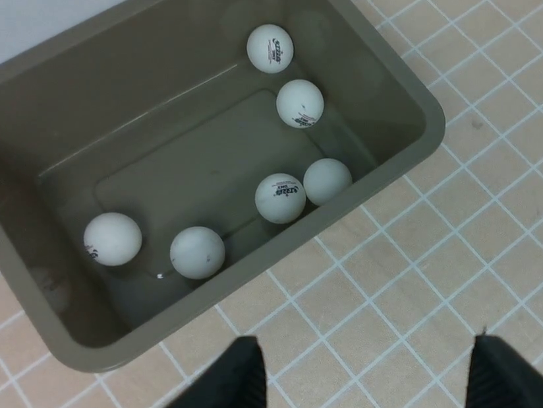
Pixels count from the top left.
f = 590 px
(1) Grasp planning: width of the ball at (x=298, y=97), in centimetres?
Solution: 3.9 centimetres.
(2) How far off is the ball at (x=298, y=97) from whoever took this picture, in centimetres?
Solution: 48.6 centimetres.
